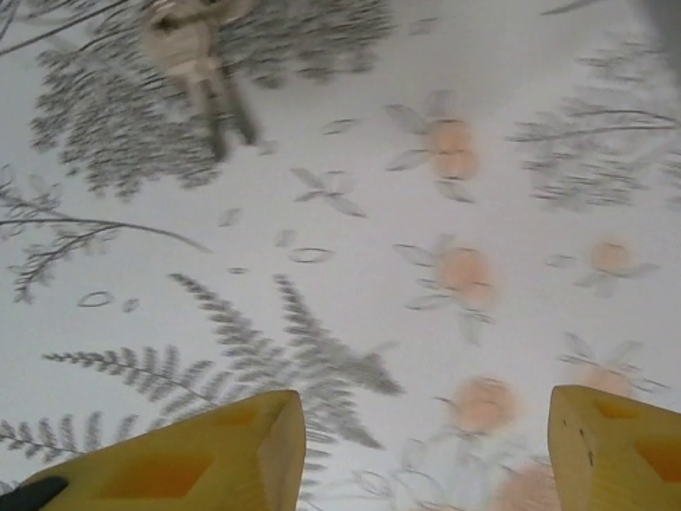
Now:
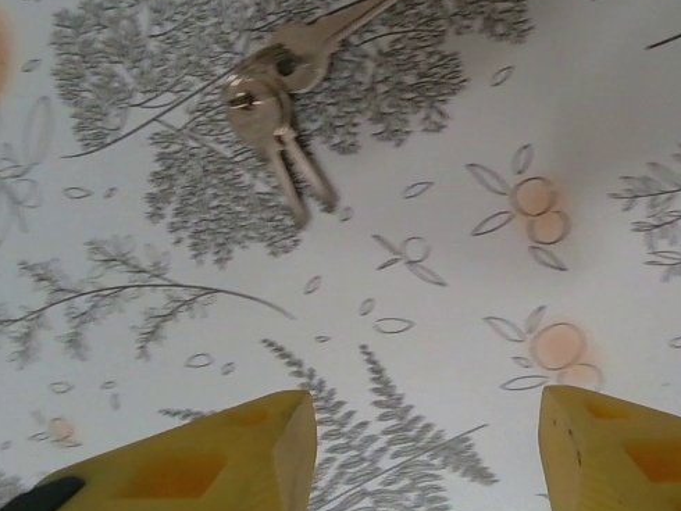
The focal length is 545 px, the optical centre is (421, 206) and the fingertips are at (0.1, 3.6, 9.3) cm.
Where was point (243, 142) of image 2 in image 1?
[158, 69]
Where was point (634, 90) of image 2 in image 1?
[532, 49]
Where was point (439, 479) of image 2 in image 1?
[351, 396]
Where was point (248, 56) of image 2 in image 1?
out of view
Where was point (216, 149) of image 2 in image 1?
[123, 74]
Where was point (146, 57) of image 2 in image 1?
out of view
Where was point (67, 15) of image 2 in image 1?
out of view
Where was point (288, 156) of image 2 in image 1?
[211, 86]
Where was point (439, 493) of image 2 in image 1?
[350, 408]
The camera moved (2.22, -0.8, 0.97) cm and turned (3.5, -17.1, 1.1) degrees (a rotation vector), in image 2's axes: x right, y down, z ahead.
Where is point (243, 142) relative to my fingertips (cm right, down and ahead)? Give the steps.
Same point in image 1: (158, 69)
Lens distortion: small
With the camera's turn undone = (158, 69) rotated by (-3.5, 17.1, -1.1) degrees = (338, 118)
Disparity in x = 338 - 243 = 95 px
Pixels from centre = 338 - 421 = -83 px
Depth = (focal length * move right - pixels from centre * move ahead) / disparity = (545 * 2.22 - (-83) * 0.97) / 95 = (1209.9 - (-80.51)) / 95 = 1290.41 / 95 = 13.6 cm
Right of the camera = (x - centre x) * depth / focal length = (243 - 421) * 13.6 / 545 = -4.4 cm
Down from the camera = (y - centre y) * depth / focal length = (142 - 206) * 13.6 / 545 = -1.6 cm
From the fingertips = (right, down, depth) - fingertips = (-4.4, -1.6, 13.6) - (0.1, 3.6, 9.3) = (-4.5, -5.2, 4.3) cm
Between the fingers? no
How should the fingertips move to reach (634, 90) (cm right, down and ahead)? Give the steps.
Same point in image 1: (532, 49)
Lens distortion: small
With the camera's turn undone = (532, 49) rotated by (-3.5, 17.1, -1.1) degrees = (711, 65)
Disparity in x = 711 - 634 = 77 px
Pixels from centre = 711 - 421 = 290 px
Depth = (focal length * move right - pixels from centre * move ahead) / disparity = (545 * 2.22 - 290 * 0.97) / 77 = (1209.9 - 281.3) / 77 = 928.6 / 77 = 12.1 cm
Right of the camera = (x - centre x) * depth / focal length = (634 - 421) * 12.1 / 545 = 4.7 cm
Down from the camera = (y - centre y) * depth / focal length = (90 - 206) * 12.1 / 545 = -2.6 cm
From the fingertips = (right, down, depth) - fingertips = (4.7, -2.6, 12.1) - (0.1, 3.6, 9.3) = (4.6, -6.2, 2.8) cm
Between the fingers? no
